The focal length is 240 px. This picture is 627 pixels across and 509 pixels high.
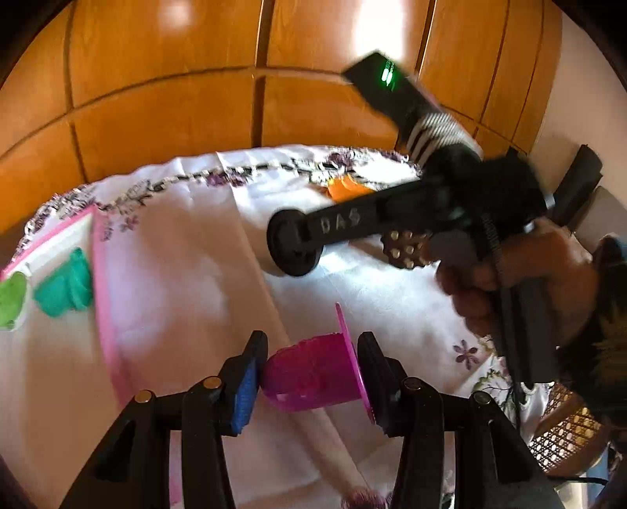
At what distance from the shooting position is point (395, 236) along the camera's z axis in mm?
218

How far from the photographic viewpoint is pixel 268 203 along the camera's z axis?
27.4 cm

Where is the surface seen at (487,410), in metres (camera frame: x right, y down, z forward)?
(0.058, 0.045, 0.053)

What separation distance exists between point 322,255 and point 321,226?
0.111 metres

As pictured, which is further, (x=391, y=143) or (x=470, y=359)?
(x=391, y=143)

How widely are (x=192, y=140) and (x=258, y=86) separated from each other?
0.163 meters

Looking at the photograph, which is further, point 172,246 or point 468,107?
point 468,107

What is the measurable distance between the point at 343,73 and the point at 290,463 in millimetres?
216

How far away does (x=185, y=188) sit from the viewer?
10.82 inches

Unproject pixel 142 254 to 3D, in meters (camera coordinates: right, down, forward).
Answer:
(-0.164, -0.019, 0.191)

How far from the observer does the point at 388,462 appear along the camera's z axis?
0.354ft

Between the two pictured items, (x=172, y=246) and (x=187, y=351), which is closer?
(x=187, y=351)

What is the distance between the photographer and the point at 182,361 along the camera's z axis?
137mm

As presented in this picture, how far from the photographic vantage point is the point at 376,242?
257 millimetres

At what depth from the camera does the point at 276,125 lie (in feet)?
1.383

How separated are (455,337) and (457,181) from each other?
0.524ft

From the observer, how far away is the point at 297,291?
195 mm
